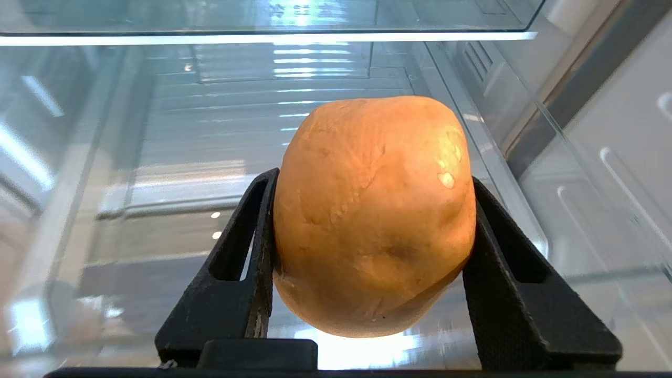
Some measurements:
Depth estimate for point [136, 35], please. I need it in millimeters.
Answer:
Somewhere near 264 millimeters.
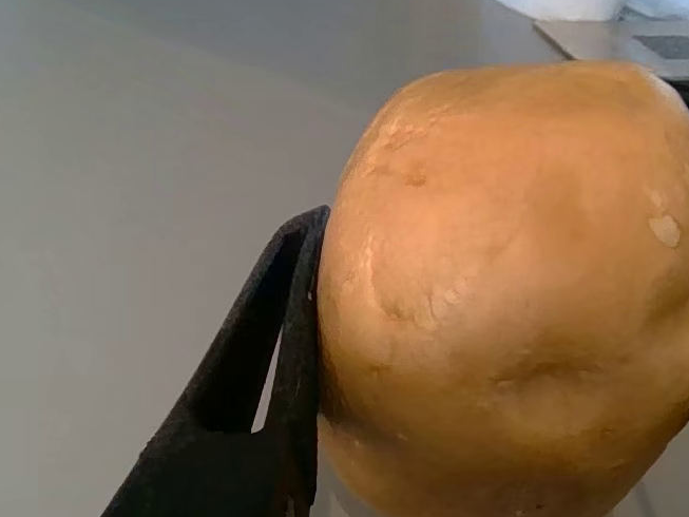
Depth estimate for the tan-brown oval potato at [517, 301], please. I need it in millimeters.
Answer:
Somewhere near 80 millimeters.
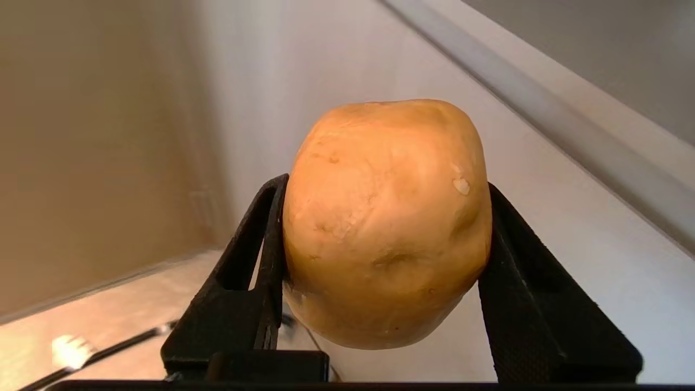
Depth estimate for point [417, 373], please. I need it in millimeters.
Answer:
Somewhere near 549 millimeters.
